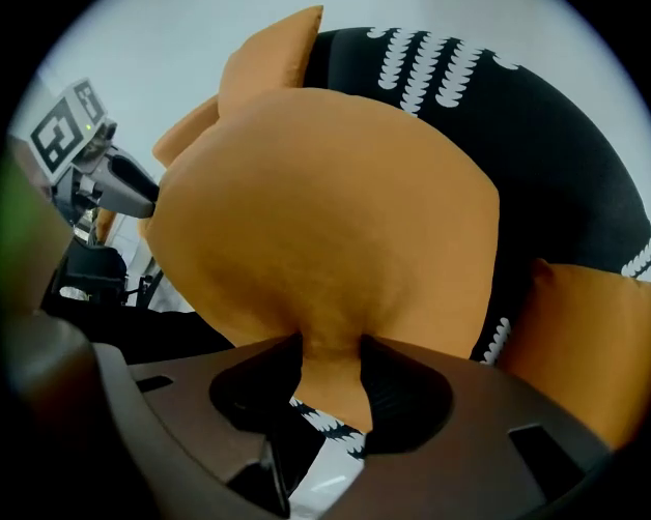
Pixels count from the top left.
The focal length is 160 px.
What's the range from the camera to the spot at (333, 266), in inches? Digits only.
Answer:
4.1
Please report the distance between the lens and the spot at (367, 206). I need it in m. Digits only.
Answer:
0.114
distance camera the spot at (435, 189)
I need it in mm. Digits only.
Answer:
117
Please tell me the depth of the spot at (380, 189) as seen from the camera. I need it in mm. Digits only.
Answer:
118
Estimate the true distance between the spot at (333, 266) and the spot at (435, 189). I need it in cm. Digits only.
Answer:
11.8
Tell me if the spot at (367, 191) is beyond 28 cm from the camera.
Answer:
Nope
